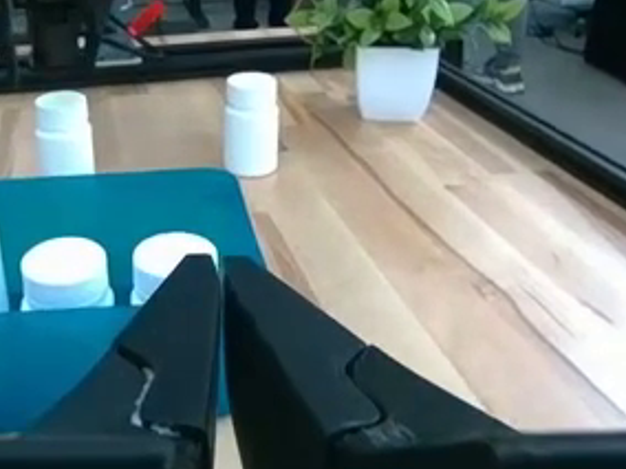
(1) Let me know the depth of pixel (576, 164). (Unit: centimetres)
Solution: 57.0 centimetres
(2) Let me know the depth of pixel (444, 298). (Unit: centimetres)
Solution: 41.6 centimetres
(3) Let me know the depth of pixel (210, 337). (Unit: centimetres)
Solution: 7.9 centimetres
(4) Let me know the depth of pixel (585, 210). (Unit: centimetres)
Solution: 52.1 centimetres
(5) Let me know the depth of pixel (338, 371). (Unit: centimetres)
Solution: 7.4 centimetres
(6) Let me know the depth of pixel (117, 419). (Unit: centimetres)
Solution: 6.0 centimetres
